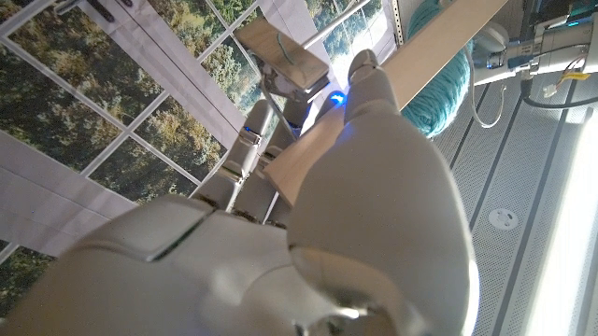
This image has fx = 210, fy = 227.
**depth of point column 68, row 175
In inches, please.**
The camera is 16.3 inches from point column 68, row 175.

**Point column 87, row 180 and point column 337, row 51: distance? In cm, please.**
Roughly 82.1 centimeters.

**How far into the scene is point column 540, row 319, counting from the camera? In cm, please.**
Roughly 84.6 centimeters.

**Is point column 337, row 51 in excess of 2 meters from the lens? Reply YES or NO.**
NO

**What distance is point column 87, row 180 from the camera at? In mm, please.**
I'd estimate 432 millimeters.

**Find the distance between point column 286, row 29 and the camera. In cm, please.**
The camera is 64.2 centimeters from point column 286, row 29.

